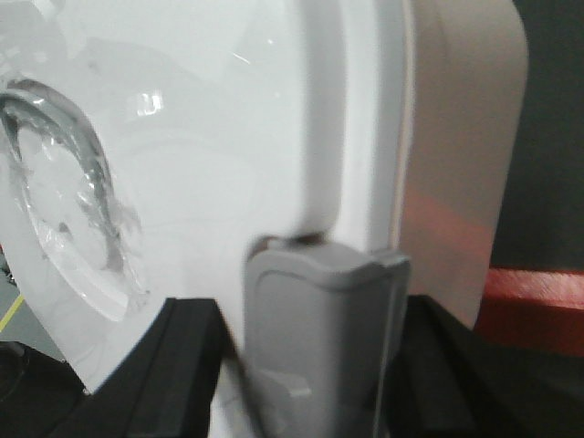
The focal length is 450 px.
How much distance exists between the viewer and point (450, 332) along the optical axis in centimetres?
8.9

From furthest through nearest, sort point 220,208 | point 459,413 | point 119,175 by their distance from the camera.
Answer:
point 119,175, point 220,208, point 459,413

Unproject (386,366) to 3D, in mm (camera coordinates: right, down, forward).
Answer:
(18, 31, 88)

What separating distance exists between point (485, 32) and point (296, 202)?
2.13 inches

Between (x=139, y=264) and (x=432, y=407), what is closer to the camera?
(x=432, y=407)

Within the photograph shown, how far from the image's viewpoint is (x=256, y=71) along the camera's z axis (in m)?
0.079

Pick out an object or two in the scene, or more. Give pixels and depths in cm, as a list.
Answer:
- grey latch (319, 357): 8.2 cm
- bin (202, 119): 9.4 cm

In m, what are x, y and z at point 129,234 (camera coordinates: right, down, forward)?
(-0.049, 0.009, 0.137)

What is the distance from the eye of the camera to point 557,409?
6.6 centimetres

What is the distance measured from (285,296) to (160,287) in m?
0.062

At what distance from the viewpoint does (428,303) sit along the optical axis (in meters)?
0.097

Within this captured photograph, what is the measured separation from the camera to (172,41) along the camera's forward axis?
0.091 m

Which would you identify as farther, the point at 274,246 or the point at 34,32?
the point at 34,32

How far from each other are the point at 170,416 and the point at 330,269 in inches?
1.33

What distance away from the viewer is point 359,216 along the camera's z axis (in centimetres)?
8.2

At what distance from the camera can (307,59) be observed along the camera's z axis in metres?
0.073

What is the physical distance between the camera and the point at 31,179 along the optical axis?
6.98 inches

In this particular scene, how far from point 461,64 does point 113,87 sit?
0.266ft
